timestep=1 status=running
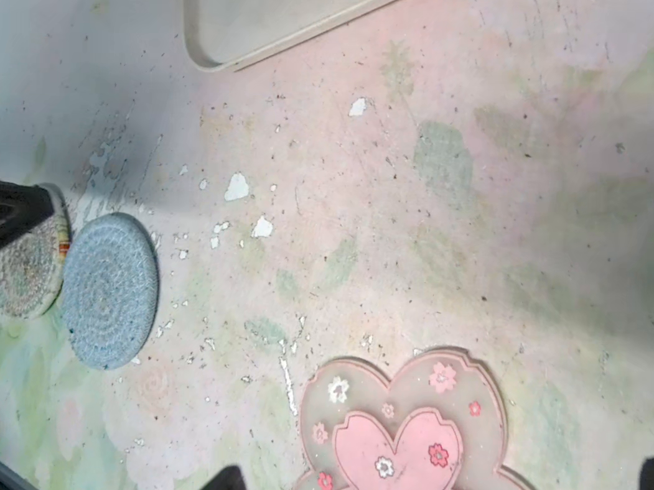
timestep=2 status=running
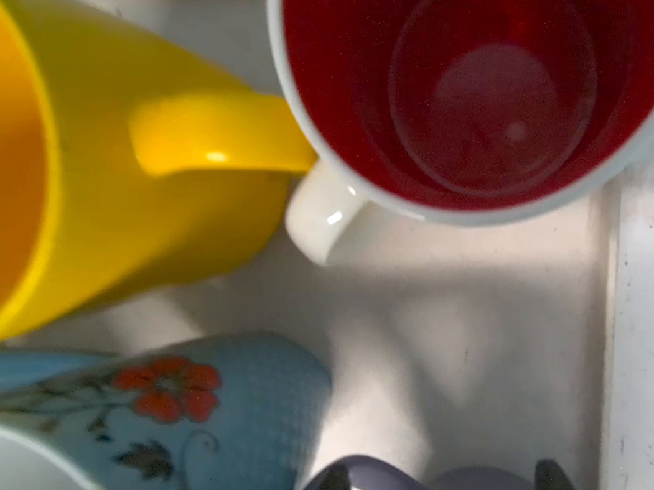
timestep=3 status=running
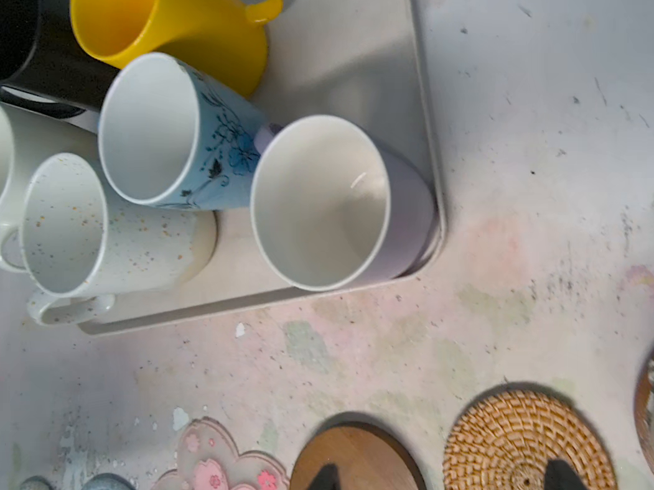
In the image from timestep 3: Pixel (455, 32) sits 27.8 centimetres from the camera.
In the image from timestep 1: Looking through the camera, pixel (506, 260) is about 19.1 centimetres away.
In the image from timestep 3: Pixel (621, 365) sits 21.5 centimetres from the camera.
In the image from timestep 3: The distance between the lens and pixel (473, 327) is 26.6 centimetres.
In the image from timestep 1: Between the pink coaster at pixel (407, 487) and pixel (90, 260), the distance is 29.1 centimetres.
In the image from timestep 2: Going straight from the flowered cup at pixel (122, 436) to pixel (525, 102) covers 14.6 centimetres.
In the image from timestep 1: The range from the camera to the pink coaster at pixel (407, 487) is 21.3 centimetres.
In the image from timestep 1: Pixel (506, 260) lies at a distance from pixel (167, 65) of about 29.5 centimetres.
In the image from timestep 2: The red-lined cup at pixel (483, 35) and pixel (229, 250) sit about 11.5 centimetres from each other.
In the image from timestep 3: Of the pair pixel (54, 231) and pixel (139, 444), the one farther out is pixel (139, 444).
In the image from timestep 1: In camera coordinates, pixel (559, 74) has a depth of 18.3 centimetres.
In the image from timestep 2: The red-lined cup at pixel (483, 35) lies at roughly 14.3 centimetres from the camera.
